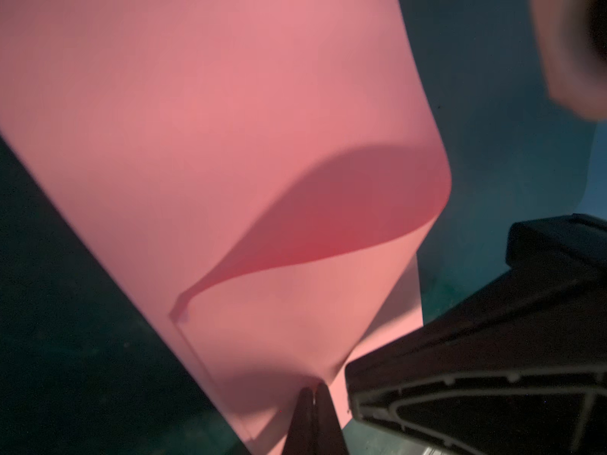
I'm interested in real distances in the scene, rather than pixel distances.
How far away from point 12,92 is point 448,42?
0.424 feet

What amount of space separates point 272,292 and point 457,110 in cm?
11.5

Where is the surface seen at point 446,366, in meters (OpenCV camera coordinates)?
(0.042, 0.039, 0.072)

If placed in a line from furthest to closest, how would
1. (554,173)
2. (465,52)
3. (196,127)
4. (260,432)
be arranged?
(554,173) > (465,52) > (260,432) > (196,127)

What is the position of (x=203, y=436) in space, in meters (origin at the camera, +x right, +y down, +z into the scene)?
(-0.028, 0.055, 0.070)

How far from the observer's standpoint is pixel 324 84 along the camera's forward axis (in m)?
0.069

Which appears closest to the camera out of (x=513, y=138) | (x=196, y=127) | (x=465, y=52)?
(x=196, y=127)

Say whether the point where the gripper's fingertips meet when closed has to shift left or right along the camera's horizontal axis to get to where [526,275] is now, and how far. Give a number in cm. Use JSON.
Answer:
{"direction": "right", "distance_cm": 7.5}

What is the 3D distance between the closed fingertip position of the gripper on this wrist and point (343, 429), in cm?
4.1

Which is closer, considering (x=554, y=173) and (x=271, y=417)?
(x=271, y=417)

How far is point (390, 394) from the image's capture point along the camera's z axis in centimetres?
8.0

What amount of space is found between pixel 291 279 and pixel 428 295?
0.097 m

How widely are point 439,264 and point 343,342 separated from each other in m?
0.075

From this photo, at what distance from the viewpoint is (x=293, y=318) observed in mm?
81

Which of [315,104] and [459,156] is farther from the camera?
[459,156]

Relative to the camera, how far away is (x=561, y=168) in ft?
0.906

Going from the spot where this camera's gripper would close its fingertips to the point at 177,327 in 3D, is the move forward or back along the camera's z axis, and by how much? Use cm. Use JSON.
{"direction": "back", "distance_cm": 3.1}

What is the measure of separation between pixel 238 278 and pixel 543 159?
29.1 cm

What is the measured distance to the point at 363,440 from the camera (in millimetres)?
126

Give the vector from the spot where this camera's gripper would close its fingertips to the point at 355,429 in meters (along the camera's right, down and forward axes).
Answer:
(0.022, 0.037, 0.027)

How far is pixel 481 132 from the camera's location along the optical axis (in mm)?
138

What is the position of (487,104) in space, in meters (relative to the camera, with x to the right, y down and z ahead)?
(0.099, -0.061, 0.135)

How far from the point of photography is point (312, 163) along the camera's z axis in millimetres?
72

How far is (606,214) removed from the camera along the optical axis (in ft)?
1.303

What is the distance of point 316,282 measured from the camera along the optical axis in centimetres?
8.4

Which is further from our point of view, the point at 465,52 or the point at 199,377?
the point at 465,52

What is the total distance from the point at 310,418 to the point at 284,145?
0.236 feet
